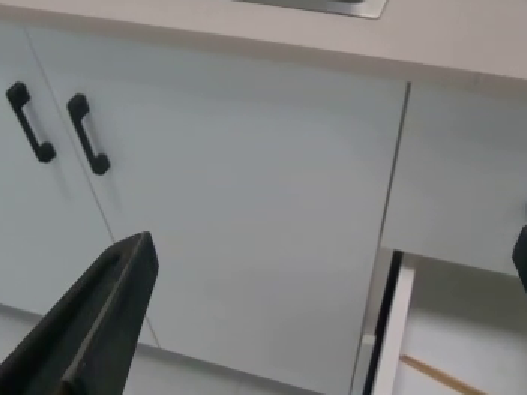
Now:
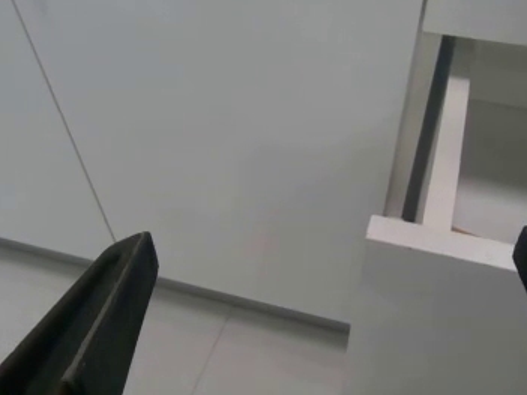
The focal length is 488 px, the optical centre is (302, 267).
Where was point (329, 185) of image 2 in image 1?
[319, 320]
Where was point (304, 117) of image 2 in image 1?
[301, 284]
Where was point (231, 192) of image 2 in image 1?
[247, 317]
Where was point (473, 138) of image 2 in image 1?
[428, 269]
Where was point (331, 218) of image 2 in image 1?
[320, 338]
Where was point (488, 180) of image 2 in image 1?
[437, 308]
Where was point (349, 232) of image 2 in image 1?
[334, 346]
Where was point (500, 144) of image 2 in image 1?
[448, 275]
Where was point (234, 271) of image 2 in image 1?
[248, 361]
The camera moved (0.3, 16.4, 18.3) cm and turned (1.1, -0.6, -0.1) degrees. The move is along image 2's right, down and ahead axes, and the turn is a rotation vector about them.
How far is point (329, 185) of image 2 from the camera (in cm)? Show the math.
Same point in image 1: (319, 320)
Lens distortion: small
With the camera's turn undone = (319, 320) rotated by (-1.1, 0.6, 0.1) degrees = (324, 330)
Shift in y = 330 - 185 = 145 px
Pixels from centre = 330 - 267 = 63 px
Depth = (focal length · move down - pixels from centre · move ahead) / shift = (488 · 16.4 - 63 · 18.3) / 145 = (8003.2 - 1152.9) / 145 = 6850.3 / 145 = 47.2 cm
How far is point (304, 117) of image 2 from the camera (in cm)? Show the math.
Same point in image 1: (301, 284)
Lens distortion: small
With the camera's turn undone = (301, 284) rotated by (-1.1, 0.6, 0.1) degrees = (306, 293)
Shift in y = 293 - 117 = 176 px
Pixels from centre = 293 - 267 = 26 px
Depth = (focal length · move down - pixels from centre · move ahead) / shift = (488 · 16.4 - 26 · 18.3) / 176 = (8003.2 - 475.8) / 176 = 7527.4 / 176 = 42.8 cm
